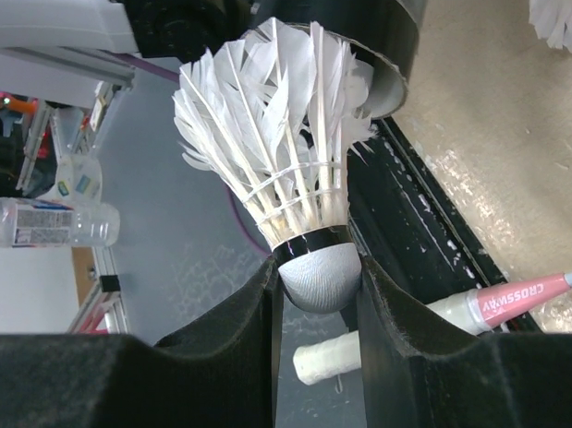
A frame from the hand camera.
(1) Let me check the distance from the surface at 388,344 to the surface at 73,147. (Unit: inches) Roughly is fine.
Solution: 45 inches
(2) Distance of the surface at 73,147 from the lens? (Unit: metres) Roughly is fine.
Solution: 1.05 metres
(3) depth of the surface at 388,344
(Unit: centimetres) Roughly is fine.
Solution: 7 centimetres
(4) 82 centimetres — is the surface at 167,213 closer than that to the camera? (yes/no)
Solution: yes
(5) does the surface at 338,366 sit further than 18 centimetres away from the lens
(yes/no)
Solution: yes
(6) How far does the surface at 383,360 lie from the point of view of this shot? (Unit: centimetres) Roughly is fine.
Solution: 7 centimetres
